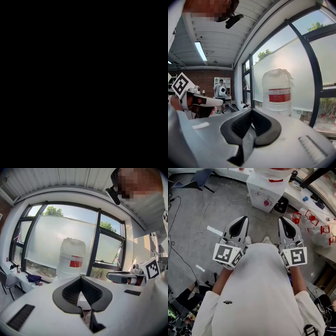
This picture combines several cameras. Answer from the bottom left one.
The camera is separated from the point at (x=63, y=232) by 104.6 centimeters.
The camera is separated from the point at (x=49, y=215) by 100.1 centimeters.
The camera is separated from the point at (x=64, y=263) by 39.4 centimeters.
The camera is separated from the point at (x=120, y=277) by 13.2 centimeters.
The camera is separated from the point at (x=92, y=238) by 112.9 centimeters.
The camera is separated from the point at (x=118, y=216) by 121.0 centimeters.
